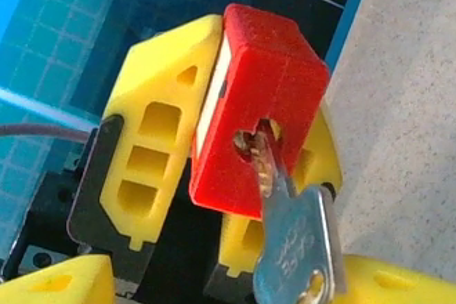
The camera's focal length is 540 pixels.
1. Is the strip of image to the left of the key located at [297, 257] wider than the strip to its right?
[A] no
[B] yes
[B]
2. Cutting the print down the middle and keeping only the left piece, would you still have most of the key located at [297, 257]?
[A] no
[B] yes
[A]
